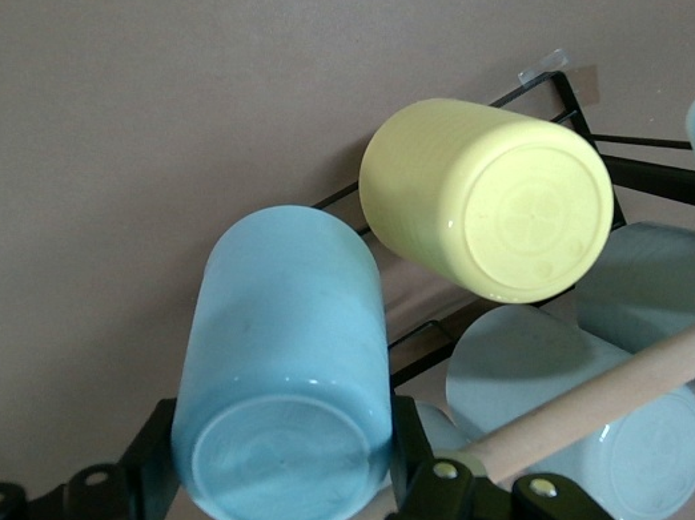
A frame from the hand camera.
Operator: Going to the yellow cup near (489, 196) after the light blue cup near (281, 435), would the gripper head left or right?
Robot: right
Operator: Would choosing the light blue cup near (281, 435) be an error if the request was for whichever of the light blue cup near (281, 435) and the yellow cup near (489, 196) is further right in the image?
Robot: yes
